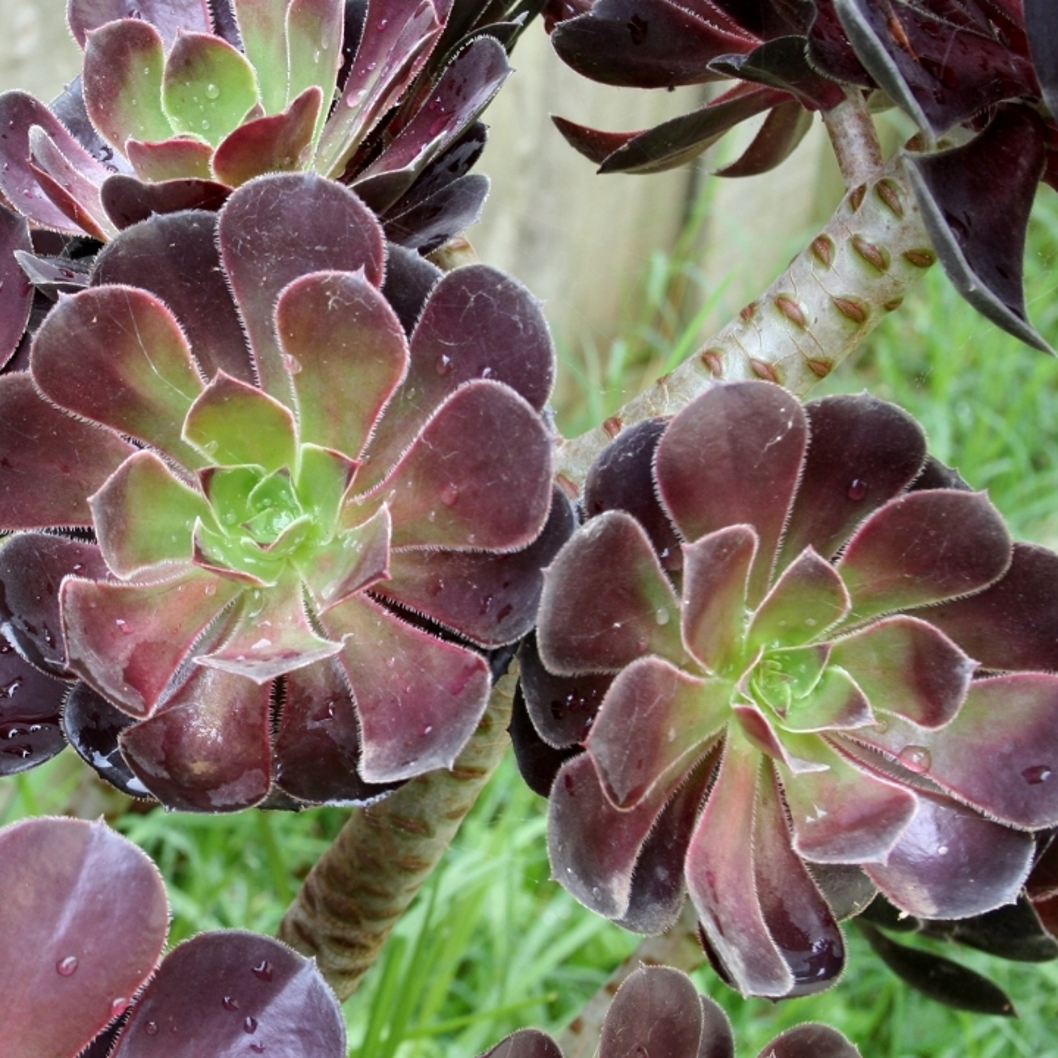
**Question:** depth of the aeonium rosette at [271, 495]
Use centimetres. Answer in a sentence.
**Answer:** In this image, the depth of the aeonium rosette at [271, 495] is roughly 51.9 cm.

**Question:** Estimate the camera's range to the stem with leaf scars at [800, 296]. Use centimetres. Answer in a sentence.
**Answer:** The stem with leaf scars at [800, 296] sits 52.9 cm from the camera.

**Question:** Determine whether the surface at [272, 587] is located at a distance greater than 30 cm from the camera. Write 1 for yes and 0 for no.
**Answer:** 1

**Question:** Give me the depth of the surface at [945, 11]. Use centimetres. Answer in a sentence.
**Answer:** From the look of it, the surface at [945, 11] is 48.6 cm from the camera.

**Question:** From where this photo was taken, how far away is the surface at [310, 357]? Use centimetres. Answer in a sentence.
**Answer:** The range from the camera to the surface at [310, 357] is 48.7 cm.

**Question:** What's the distance from my viewpoint to the surface at [526, 357]? Use centimetres. Answer in a sentence.
**Answer:** Relative to the camera, the surface at [526, 357] sits at a depth of 46.7 cm.

**Question:** How far would I have to move to get from the aeonium rosette at [271, 495] to the stem with leaf scars at [800, 296] in a straight line? Use centimetres. Answer in a sentence.
**Answer:** The segment joining the aeonium rosette at [271, 495] and the stem with leaf scars at [800, 296] has a length of 13.4 cm.

